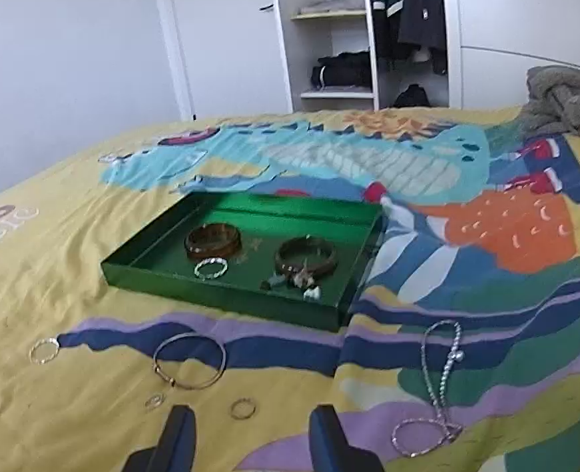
<question>The point at (x=355, y=208) or the point at (x=443, y=153), which one's closer?</question>
<answer>point at (x=355, y=208)</answer>
<question>quick check: the point at (x=456, y=88) or the point at (x=365, y=184) closer to cam?</question>
<answer>point at (x=365, y=184)</answer>
<question>Depth reading at the point at (x=429, y=109)? Answer in m.</question>
<answer>1.24</answer>
<question>Which sits in front relative to the camera, the point at (x=189, y=99) or the point at (x=247, y=123)?</question>
<answer>point at (x=247, y=123)</answer>
<question>Please give distance of the point at (x=365, y=184) from the point at (x=429, y=109). Answer in m.</question>
<answer>0.76</answer>
